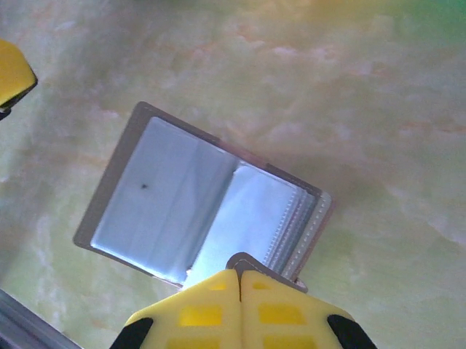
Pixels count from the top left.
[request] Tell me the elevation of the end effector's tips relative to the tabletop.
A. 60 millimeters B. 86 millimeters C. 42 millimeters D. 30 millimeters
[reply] B
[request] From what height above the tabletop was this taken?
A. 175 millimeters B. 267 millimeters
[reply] A
